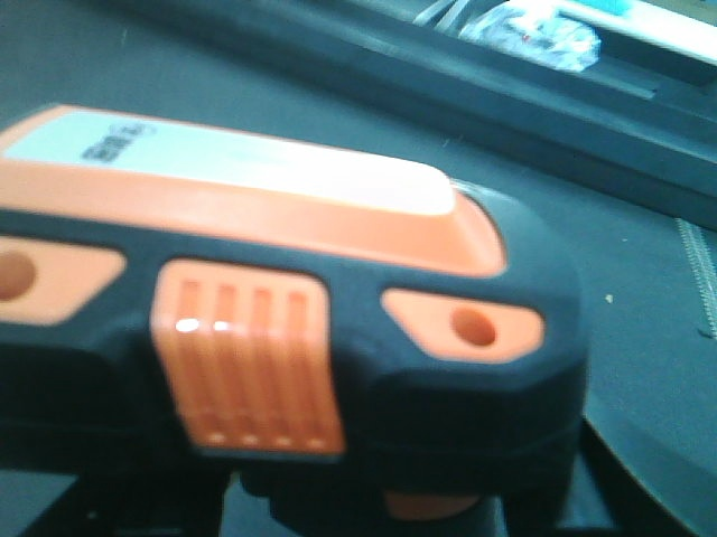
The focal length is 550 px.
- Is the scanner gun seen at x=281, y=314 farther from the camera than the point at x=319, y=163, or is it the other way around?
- The point at x=319, y=163
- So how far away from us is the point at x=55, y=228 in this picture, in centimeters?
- ~6.4 cm
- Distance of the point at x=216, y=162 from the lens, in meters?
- ~0.078 m
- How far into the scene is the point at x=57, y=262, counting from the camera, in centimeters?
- ~6.2 cm
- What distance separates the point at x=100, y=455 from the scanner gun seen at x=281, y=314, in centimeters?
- ~2.8 cm
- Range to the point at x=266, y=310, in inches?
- ~2.4 in
